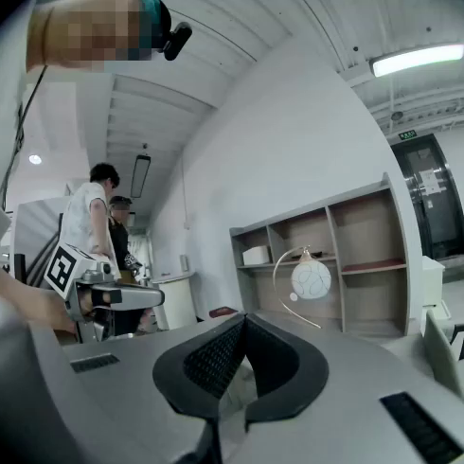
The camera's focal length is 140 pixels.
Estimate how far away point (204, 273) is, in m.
1.550
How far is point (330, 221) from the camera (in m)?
0.535
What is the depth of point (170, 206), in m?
2.290
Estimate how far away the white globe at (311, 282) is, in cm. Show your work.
Physical span ≈ 12.1 cm
Endpoints: (306, 261), (316, 298)
Span in the image = √((316 − 306)² + (298 − 261)²) = 38 px
Depth = focal length × physical span / span in the image = 140 × 12.1 / 38 = 44.6 cm
